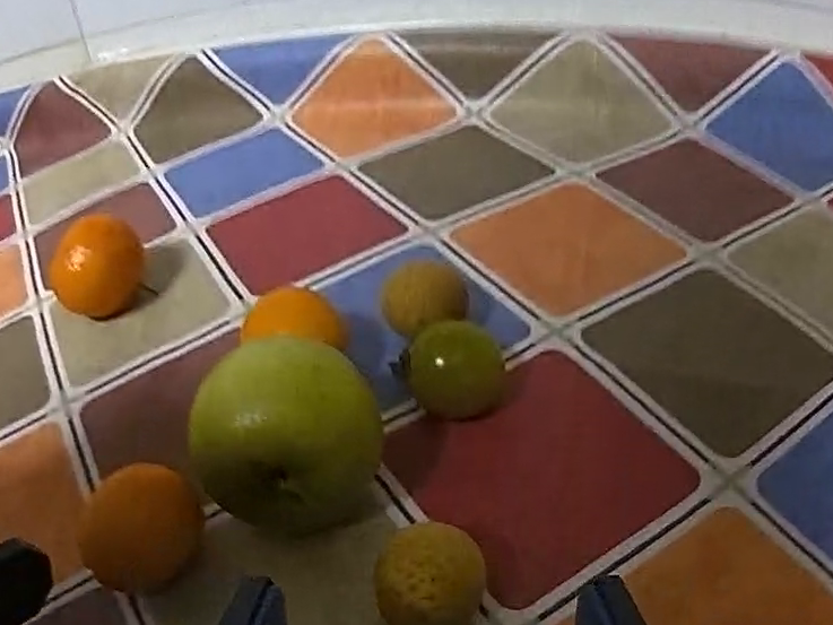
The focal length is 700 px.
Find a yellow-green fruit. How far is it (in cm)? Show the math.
Position in the image: (430, 572)
Edges: (375, 566), (479, 601)
Size in pixels = sqrt((479 - 375)^2 + (601 - 566)^2) = 110 px
True size ≈ 2.5 cm
Distance from the camera = focal length * true size / size in pixels = 700 * 2.5 / 110 = 15.9 cm
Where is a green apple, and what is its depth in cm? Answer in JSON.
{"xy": [285, 424], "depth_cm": 15.6}
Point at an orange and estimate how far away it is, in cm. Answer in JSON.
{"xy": [96, 266], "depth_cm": 23.5}
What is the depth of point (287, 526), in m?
0.17
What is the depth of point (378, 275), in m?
0.26
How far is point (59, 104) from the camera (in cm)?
37.1
